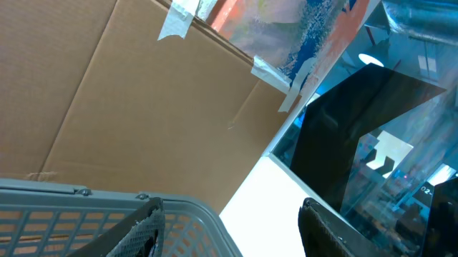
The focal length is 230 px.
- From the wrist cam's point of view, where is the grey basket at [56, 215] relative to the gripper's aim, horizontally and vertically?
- left by 26.7 cm and down by 20.2 cm
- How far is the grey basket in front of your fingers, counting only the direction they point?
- 18.7 cm
